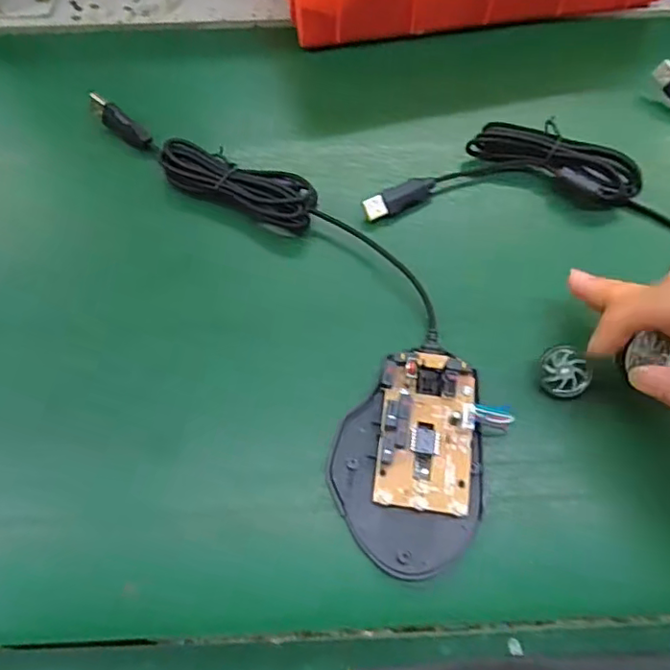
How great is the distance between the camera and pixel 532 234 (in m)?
0.350

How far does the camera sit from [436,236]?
1.131ft

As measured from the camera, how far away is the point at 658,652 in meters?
0.249

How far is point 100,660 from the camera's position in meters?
0.251

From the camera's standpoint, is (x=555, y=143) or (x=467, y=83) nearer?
(x=555, y=143)

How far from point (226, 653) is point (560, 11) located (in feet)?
1.492

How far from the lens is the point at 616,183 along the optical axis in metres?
0.338

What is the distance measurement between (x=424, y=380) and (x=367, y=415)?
0.116 ft

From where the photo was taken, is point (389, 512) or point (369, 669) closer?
point (369, 669)

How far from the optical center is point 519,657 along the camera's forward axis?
24.7 centimetres

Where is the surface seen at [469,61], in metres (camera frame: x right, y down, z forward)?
(0.102, -0.207, 0.439)

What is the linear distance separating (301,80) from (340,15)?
0.056 m

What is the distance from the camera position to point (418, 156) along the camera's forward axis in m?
0.370

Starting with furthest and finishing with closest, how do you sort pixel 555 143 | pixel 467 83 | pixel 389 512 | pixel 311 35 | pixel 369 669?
pixel 467 83, pixel 311 35, pixel 555 143, pixel 389 512, pixel 369 669

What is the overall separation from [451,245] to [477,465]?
0.133m

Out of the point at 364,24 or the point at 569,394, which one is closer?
the point at 569,394

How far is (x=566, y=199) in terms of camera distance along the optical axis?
0.355 m

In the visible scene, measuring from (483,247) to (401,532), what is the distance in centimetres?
17.4

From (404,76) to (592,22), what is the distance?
14.7cm

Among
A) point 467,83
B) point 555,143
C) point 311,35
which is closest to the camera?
point 555,143

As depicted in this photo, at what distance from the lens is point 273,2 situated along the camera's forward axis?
428 mm

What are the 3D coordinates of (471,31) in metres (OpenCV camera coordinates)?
(0.101, -0.225, 0.428)

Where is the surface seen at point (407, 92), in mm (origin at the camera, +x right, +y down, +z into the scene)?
(55, -184, 439)
